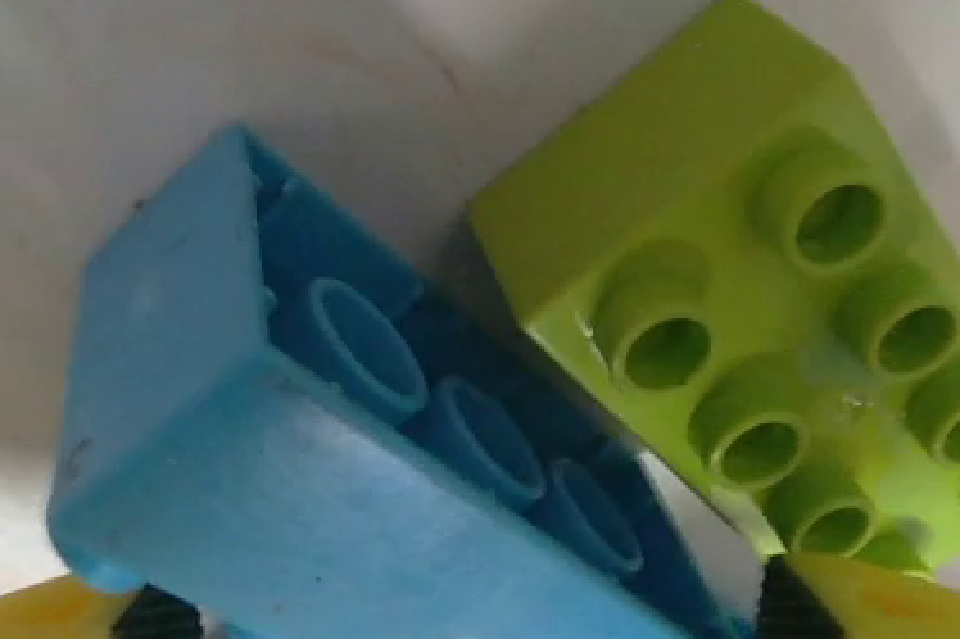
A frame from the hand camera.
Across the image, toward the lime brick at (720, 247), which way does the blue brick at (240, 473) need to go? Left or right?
Right
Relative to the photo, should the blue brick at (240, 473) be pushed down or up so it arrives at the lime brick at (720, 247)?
Up
